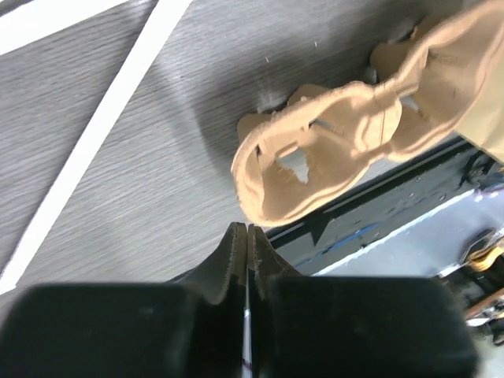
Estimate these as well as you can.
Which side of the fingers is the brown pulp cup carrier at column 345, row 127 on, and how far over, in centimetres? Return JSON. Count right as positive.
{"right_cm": 6.4}
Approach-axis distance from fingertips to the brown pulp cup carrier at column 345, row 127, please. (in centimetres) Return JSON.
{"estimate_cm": 7.7}
